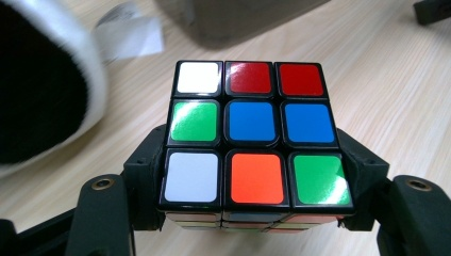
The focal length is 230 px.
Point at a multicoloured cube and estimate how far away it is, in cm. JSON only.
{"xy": [254, 177], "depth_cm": 6.1}
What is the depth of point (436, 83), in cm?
19.5
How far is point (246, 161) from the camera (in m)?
0.064
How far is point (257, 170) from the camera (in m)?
0.062
